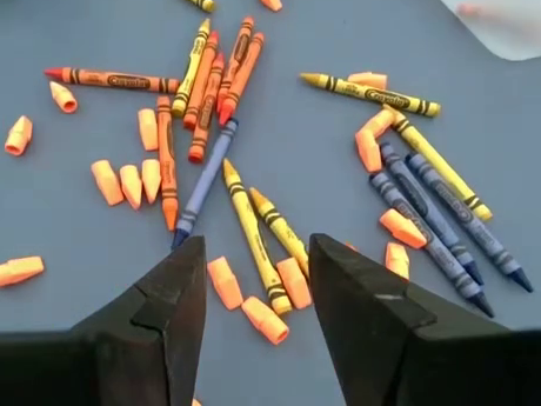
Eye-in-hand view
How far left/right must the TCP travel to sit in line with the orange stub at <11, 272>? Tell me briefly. Close to 113 millimetres to the left.
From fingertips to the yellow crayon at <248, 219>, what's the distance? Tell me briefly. Close to 97 millimetres.
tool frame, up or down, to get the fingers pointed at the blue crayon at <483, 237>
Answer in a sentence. To aim directly at the blue crayon at <483, 237>, the end effector must shift, in its own frame, down.
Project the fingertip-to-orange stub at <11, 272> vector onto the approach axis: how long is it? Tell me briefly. About 66 millimetres.
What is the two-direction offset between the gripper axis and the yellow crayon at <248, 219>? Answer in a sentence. Move the gripper 5 millimetres to the right and 30 millimetres down.
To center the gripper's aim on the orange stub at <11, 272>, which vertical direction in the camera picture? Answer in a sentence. Shift down.
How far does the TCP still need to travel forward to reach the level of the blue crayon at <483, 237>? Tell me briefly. 89 millimetres from the fingertips.
